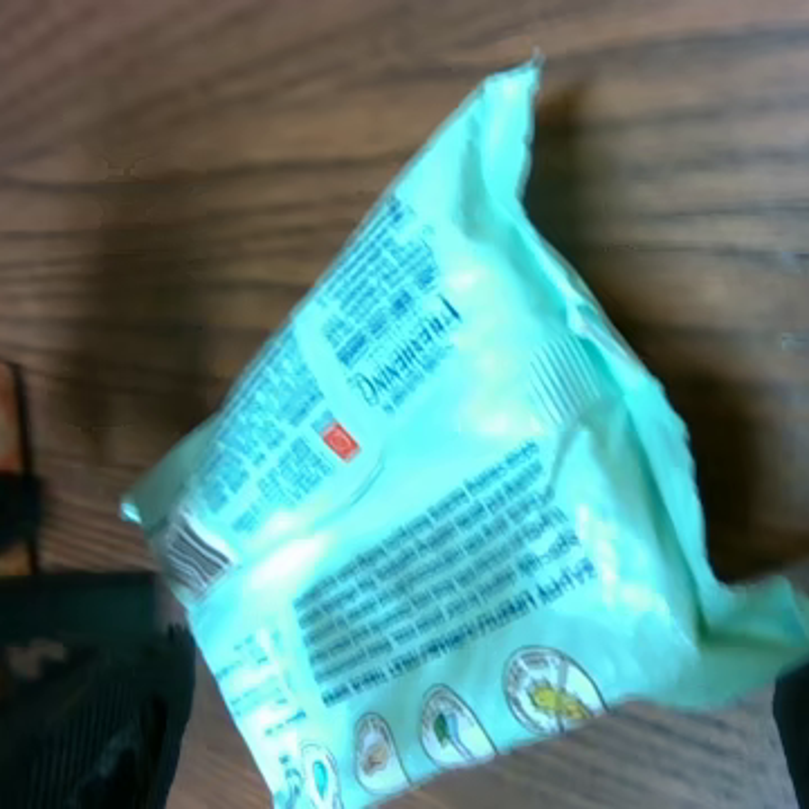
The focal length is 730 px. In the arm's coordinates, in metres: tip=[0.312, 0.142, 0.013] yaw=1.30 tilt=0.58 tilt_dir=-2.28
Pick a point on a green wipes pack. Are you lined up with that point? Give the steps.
Green wipes pack: pixel (421, 520)
Where the gripper would land: (486, 669)
Gap right in the image ~ -0.011 m
Gap up in the image ~ 0.018 m
Image right, in the arm's axes = (cos(yaw), sin(yaw)) = (cos(1.30), sin(1.30)) = (0.267, 0.964)
Image up, in the arm's axes = (-sin(yaw), cos(yaw)) = (-0.964, 0.267)
Move = gap right * image right + gap up * image up = -0.011 * (0.267, 0.964) + 0.018 * (-0.964, 0.267) = (-0.020, -0.006) m
Goal = tip + move = (0.312, 0.142) + (-0.020, -0.006) = (0.292, 0.136) m
Length of the move = sqrt((-0.020)**2 + (-0.006)**2) = 0.021 m
Lined up (within 0.02 m)? 0.021 >= 0.02, so no
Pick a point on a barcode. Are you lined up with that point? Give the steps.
Barcode: pixel (196, 562)
Where the gripper would land: (486, 669)
Gap right in the image ~ -0.059 m
Gap up in the image ~ 0.000 m
Image right, in the arm's axes = (cos(yaw), sin(yaw)) = (cos(1.30), sin(1.30)) = (0.267, 0.964)
Image up, in the arm's axes = (-sin(yaw), cos(yaw)) = (-0.964, 0.267)
Move = gap right * image right + gap up * image up = -0.059 * (0.267, 0.964) + 0.000 * (-0.964, 0.267) = (-0.016, -0.057) m
Goal = tip + move = (0.312, 0.142) + (-0.016, -0.057) = (0.296, 0.085) m
Length of the move = sqrt((-0.016)**2 + (-0.057)**2) = 0.059 m
Lined up (within 0.02 m)? 0.059 >= 0.02, so no
